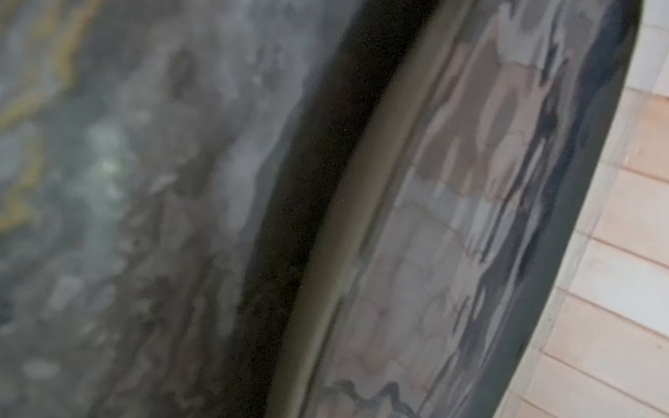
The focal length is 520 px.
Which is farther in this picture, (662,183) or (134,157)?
(662,183)

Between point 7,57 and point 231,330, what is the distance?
49 mm

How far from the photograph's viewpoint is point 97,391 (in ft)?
0.190

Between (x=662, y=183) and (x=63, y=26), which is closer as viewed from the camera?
(x=63, y=26)

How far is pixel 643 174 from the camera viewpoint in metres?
0.514

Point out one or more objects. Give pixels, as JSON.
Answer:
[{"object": "black plate", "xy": [469, 210]}]

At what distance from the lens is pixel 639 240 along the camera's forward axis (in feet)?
1.753

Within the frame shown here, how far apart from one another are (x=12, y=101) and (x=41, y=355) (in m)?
0.025

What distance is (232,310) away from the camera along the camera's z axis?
7.5 cm

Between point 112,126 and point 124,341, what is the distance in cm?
2.5

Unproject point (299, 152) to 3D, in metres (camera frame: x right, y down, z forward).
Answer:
(-0.006, -0.008, 0.075)

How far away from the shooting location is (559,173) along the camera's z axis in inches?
6.21

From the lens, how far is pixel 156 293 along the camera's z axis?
0.060m

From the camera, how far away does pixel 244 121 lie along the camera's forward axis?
0.062 metres

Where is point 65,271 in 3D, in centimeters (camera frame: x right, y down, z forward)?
(-2.7, 0.6, 4.8)

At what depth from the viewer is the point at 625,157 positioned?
0.516 meters

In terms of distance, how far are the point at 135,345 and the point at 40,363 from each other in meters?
0.012
